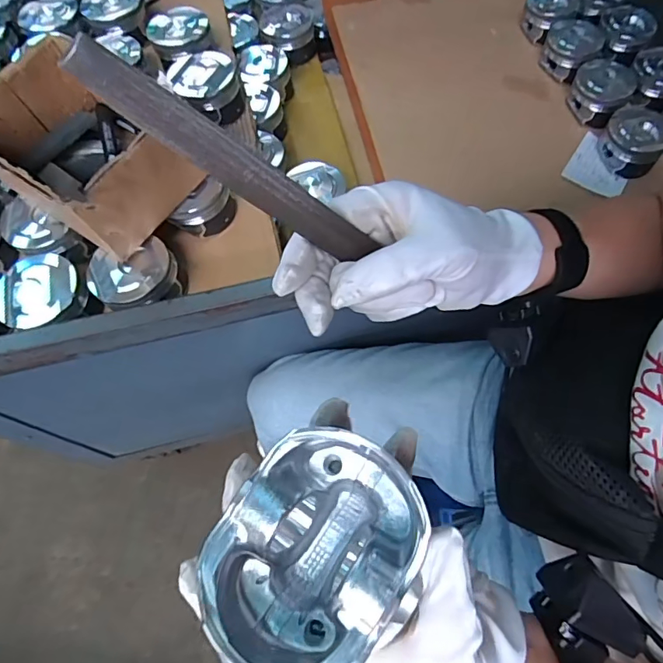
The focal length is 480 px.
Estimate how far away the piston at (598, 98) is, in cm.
72.3
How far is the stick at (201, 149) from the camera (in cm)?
20.4
